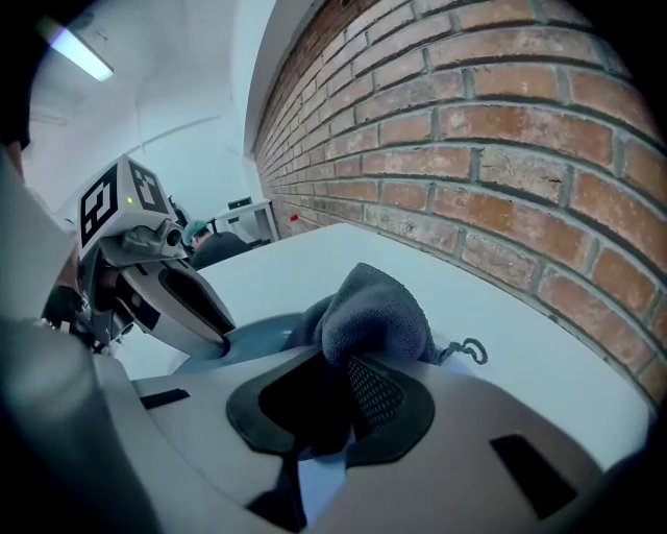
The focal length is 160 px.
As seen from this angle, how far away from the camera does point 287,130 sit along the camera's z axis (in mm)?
605

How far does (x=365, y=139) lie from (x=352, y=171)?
0.089 meters

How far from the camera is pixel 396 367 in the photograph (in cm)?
6.9

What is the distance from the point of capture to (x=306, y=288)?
0.242m

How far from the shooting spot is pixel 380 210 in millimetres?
334

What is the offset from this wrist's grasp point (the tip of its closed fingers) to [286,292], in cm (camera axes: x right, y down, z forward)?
(-6.7, -1.7, 13.2)

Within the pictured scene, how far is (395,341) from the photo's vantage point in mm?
90

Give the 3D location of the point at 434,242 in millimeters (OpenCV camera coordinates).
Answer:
(178, -48, 249)

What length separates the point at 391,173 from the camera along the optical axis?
271mm

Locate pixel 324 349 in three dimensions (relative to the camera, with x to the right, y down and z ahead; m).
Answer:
(-0.006, 0.052, 0.096)

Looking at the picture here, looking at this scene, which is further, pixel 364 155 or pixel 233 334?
pixel 364 155

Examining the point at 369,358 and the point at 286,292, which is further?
the point at 286,292

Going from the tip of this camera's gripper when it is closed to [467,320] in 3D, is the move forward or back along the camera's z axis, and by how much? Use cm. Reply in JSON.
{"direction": "forward", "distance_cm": 4.4}

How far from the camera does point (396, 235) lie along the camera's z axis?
1.055 ft

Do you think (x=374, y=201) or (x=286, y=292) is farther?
(x=374, y=201)

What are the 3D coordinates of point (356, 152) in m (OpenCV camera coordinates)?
(0.056, -0.277, 0.323)

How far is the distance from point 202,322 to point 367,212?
381 mm

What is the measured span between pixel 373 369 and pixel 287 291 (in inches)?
7.61

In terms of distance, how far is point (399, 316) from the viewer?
0.310 ft

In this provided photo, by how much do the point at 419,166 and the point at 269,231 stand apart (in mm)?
1925

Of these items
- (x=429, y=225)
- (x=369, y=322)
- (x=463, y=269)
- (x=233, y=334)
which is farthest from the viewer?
(x=429, y=225)

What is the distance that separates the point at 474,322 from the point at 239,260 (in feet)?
1.482

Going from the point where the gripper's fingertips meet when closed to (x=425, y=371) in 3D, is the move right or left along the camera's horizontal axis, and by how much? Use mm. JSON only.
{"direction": "right", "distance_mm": 51}

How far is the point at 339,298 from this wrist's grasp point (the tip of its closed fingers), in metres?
0.034

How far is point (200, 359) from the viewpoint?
10.1cm

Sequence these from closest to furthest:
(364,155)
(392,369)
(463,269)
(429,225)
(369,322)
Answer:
(392,369), (369,322), (463,269), (429,225), (364,155)

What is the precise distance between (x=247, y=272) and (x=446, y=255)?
0.374 metres
